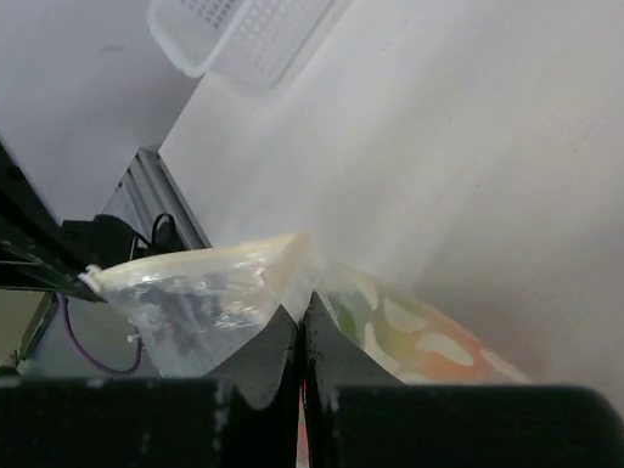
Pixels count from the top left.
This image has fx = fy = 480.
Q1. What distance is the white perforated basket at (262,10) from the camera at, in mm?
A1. 504 mm

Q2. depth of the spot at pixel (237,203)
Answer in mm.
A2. 570 mm

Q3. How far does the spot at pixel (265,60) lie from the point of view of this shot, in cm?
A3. 55.3 cm

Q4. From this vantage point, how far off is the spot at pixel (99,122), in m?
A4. 0.769 m

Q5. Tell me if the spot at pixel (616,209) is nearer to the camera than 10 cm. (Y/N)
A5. N

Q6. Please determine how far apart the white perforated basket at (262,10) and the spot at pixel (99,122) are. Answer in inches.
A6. 15.7 in

